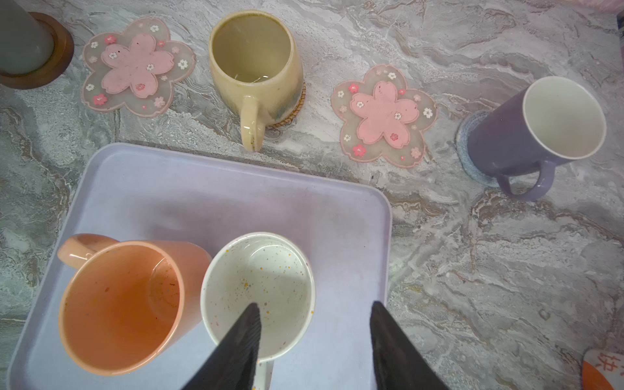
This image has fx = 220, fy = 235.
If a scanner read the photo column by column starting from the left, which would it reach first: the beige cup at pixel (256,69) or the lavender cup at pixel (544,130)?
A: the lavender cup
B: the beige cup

B: the beige cup

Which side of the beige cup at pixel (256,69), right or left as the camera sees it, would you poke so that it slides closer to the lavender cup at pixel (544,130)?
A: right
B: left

B: left

